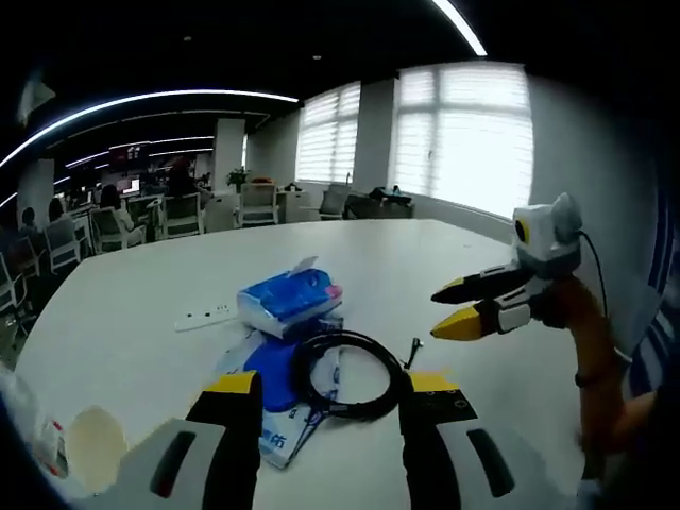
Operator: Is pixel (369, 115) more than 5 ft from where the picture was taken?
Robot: yes
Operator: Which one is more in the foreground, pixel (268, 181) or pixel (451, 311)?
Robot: pixel (451, 311)
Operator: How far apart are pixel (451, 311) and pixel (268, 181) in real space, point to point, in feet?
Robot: 10.2 ft
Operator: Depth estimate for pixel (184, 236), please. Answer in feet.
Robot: 6.8 ft
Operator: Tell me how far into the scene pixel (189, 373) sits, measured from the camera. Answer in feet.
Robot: 0.7 ft
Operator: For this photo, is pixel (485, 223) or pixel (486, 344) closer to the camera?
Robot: pixel (486, 344)
